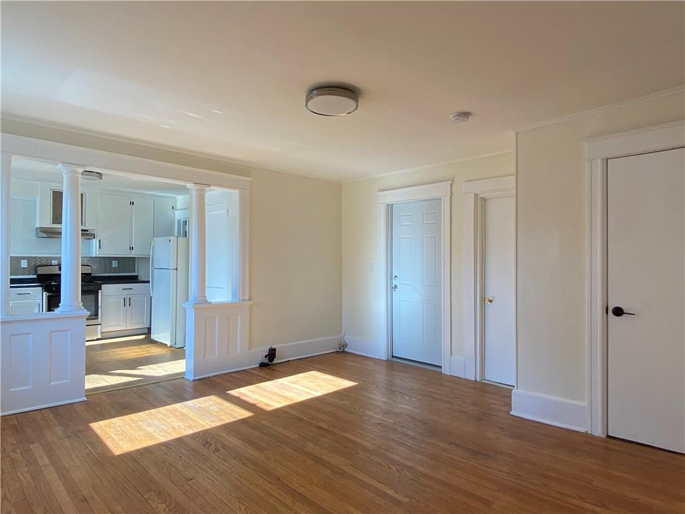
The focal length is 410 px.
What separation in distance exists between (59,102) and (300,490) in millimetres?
3153

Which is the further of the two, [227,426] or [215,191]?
[215,191]

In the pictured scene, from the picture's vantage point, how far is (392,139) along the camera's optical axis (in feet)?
12.8

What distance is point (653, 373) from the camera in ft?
9.32

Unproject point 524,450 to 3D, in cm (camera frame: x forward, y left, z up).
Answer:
(281, -124, -132)

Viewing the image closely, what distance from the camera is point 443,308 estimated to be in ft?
15.7

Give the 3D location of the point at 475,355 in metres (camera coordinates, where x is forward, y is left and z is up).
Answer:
(4.48, -1.44, -1.07)

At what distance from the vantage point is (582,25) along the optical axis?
2.01 metres

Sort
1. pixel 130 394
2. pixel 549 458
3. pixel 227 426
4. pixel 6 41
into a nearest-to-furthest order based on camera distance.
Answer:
pixel 6 41, pixel 549 458, pixel 227 426, pixel 130 394

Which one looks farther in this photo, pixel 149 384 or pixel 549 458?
pixel 149 384

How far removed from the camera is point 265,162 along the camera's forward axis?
489 centimetres

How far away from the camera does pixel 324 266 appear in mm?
5805

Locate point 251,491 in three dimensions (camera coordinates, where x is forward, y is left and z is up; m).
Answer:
(2.30, 0.51, -1.31)

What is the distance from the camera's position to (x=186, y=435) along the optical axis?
303cm

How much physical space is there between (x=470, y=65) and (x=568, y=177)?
54.6 inches

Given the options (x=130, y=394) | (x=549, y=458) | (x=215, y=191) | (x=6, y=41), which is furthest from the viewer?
(x=215, y=191)

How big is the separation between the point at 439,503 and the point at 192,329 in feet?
10.4

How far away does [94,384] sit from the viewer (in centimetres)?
424

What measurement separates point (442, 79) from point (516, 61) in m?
0.44

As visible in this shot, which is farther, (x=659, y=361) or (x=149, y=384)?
(x=149, y=384)

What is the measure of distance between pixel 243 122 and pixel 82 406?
2.82m

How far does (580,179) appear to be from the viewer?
3180 mm

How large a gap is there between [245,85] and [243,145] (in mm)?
1478
